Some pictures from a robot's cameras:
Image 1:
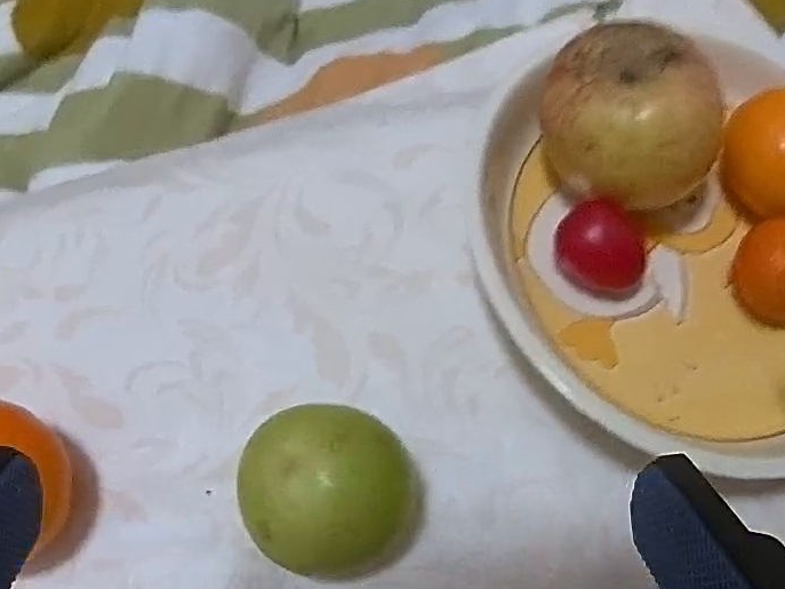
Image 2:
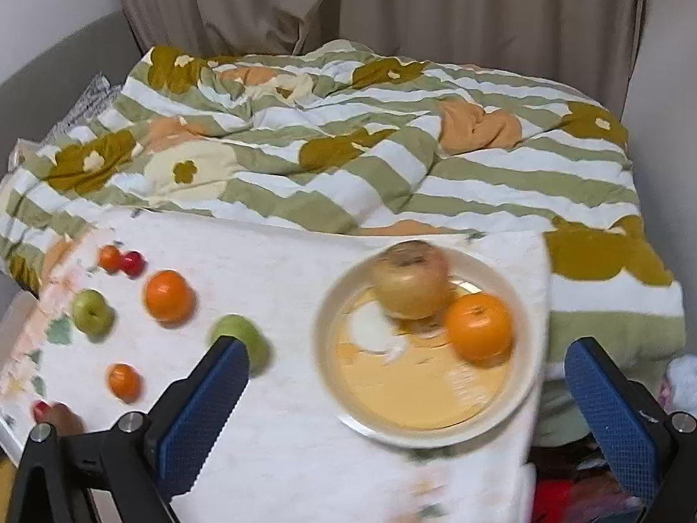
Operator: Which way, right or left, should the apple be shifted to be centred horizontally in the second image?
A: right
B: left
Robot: A
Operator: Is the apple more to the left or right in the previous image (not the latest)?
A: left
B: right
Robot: B
